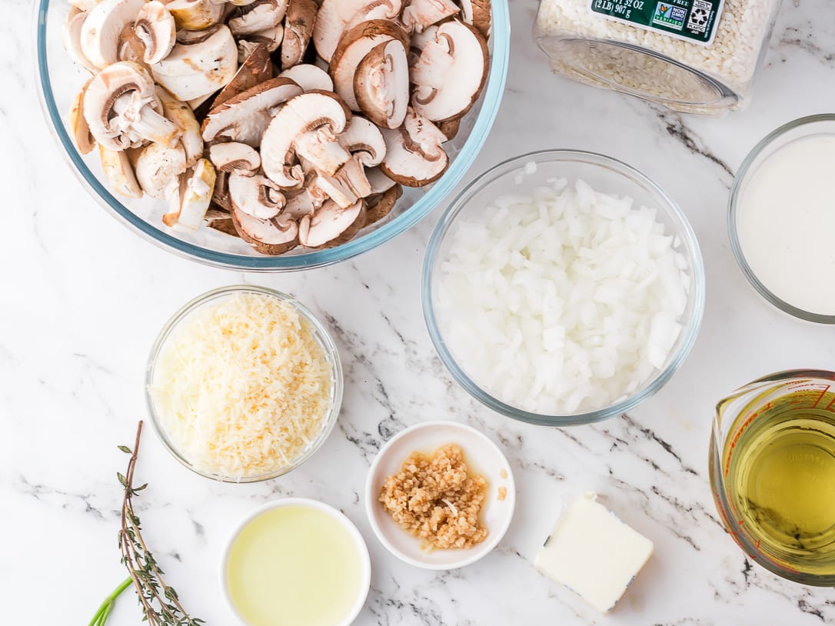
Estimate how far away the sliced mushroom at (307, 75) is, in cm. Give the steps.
Edge pixels: (281, 75), (329, 75)
True span ≈ 2.0 cm
Span in pixels = 329 - 281 = 48 px
Focal length ≈ 1940 px
Depth = focal length × true span / span in pixels = 1940 × 2.0 / 48 = 80.8 cm
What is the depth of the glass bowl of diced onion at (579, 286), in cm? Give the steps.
Edge pixels: (420, 286), (704, 286)
True span ≈ 13.2 cm
Span in pixels = 704 - 420 = 284 px
Depth = focal length × true span / span in pixels = 1940 × 13.2 / 284 = 90.2 cm
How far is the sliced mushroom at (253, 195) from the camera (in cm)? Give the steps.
Edge pixels: (228, 177), (284, 207)
True span ≈ 2.7 cm
Span in pixels = √((284 - 228)² + (207 - 177)²) = 64 px
Depth = focal length × true span / span in pixels = 1940 × 2.7 / 64 = 81.8 cm
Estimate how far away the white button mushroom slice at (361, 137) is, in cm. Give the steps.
Edge pixels: (346, 125), (384, 157)
True span ≈ 2.2 cm
Span in pixels = √((384 - 346)² + (157 - 125)²) = 50 px
Depth = focal length × true span / span in pixels = 1940 × 2.2 / 50 = 85.4 cm
